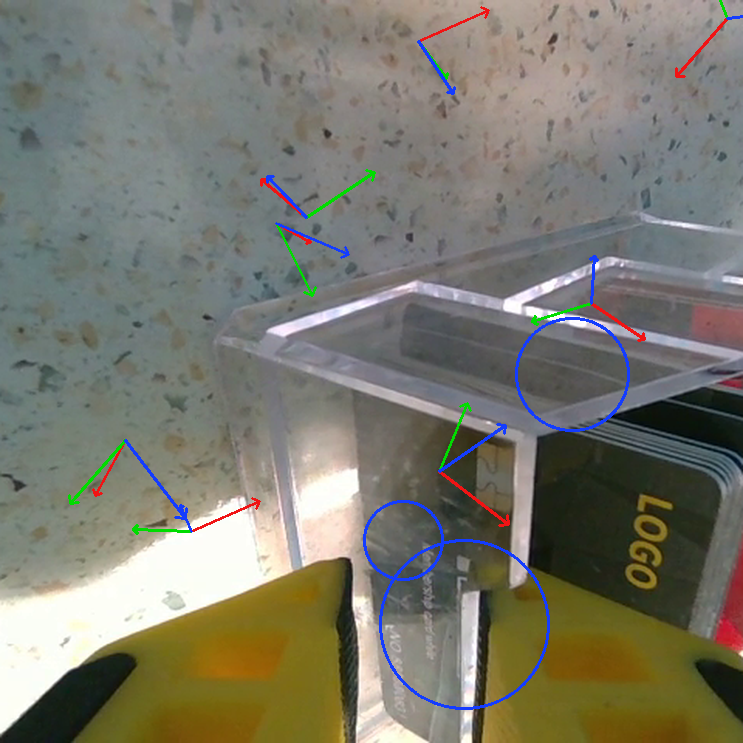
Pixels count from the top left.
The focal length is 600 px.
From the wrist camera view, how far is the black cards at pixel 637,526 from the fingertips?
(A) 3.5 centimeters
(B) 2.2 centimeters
(A) 3.5 centimeters
